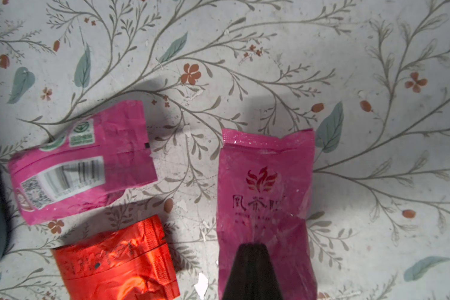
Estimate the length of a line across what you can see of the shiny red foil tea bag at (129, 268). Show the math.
True size ≈ 7.6 cm
Opposite edges: (67, 289), (170, 256)
Size in the image = √((170 − 67)² + (289 − 256)²) = 108 px
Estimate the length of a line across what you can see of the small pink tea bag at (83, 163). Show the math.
True size ≈ 4.5 cm
Opposite edges: (68, 128), (102, 206)
Size in the image = √((102 − 68)² + (206 − 128)²) = 85 px
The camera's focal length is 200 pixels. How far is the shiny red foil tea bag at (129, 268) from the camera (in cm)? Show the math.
Distance = focal length × true size ÷ size in the image = 200 × 7.6 ÷ 108 = 14.1 cm
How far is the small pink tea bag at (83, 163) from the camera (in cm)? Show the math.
Distance = focal length × true size ÷ size in the image = 200 × 4.5 ÷ 85 = 10.6 cm
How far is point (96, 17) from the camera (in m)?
0.16
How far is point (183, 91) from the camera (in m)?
0.15
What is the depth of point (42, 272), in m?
0.17
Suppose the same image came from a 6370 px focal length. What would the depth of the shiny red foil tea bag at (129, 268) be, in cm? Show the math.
Distance = focal length × true size ÷ size in the image = 6370 × 7.6 ÷ 108 = 448.3 cm
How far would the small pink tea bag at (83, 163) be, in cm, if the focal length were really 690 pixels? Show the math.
Distance = focal length × true size ÷ size in the image = 690 × 4.5 ÷ 85 = 36.5 cm
